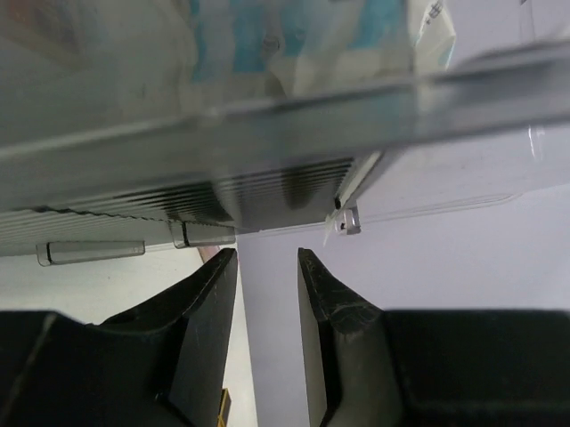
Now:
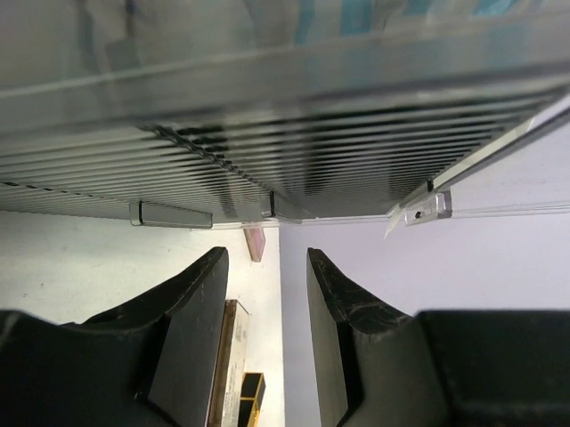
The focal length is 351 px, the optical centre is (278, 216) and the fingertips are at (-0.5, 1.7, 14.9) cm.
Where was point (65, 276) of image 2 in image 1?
out of view
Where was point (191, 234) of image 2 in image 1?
[125, 261]
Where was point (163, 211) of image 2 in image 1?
[78, 247]
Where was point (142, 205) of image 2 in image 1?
[50, 246]
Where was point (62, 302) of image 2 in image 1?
out of view
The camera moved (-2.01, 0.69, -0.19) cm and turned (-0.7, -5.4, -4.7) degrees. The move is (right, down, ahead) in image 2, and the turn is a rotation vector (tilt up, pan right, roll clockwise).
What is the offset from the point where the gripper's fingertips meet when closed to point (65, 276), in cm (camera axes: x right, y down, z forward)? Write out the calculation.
Match in image 1: out of view, so can't triangulate
Depth by eye: about 16.2 cm
Right of the camera: about -10.0 cm
Down from the camera: about 2.8 cm
Offset = (right, down, depth) - fingertips = (-10.0, 2.8, 16.2) - (-0.5, 1.7, 14.9) = (-9.5, 1.1, 1.3) cm
Between the fingers? no
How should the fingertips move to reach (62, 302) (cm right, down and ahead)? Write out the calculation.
Match in image 1: out of view, so can't triangulate
Depth by eye: about 16.0 cm
Right of the camera: about -10.0 cm
Down from the camera: about 3.9 cm
Offset = (right, down, depth) - fingertips = (-10.0, 3.9, 16.0) - (-0.5, 1.7, 14.9) = (-9.5, 2.2, 1.1) cm
Between the fingers? no
